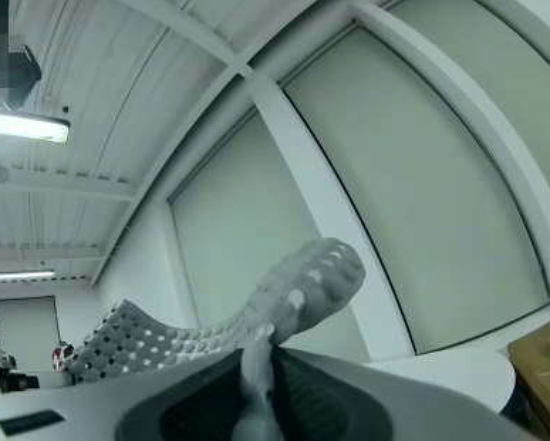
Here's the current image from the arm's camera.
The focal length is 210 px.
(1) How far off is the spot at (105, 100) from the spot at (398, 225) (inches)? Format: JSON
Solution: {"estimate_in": 88.8}
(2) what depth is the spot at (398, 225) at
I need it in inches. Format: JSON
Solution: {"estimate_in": 42.4}
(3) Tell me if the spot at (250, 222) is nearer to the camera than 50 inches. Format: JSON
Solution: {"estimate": false}
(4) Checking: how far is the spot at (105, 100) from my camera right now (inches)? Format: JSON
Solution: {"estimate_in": 52.7}
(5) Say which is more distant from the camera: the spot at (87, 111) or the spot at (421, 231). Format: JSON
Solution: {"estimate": "spot at (87, 111)"}
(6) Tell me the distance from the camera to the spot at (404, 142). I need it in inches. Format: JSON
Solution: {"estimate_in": 42.9}
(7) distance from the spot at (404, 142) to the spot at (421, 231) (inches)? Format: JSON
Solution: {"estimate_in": 19.2}
